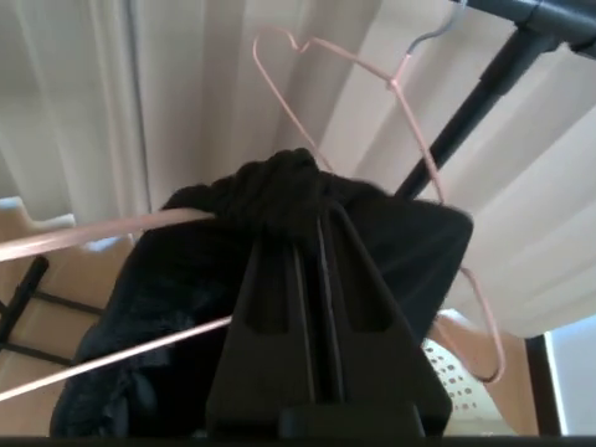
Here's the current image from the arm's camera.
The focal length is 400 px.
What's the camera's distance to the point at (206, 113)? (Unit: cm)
about 92.3 cm
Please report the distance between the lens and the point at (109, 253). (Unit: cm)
about 132.7 cm
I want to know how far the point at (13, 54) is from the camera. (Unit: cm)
about 78.5 cm
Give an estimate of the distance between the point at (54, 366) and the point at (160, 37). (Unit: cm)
about 95.9 cm
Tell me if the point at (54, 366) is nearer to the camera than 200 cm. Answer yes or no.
yes
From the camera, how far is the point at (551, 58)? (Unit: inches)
about 25.8 in
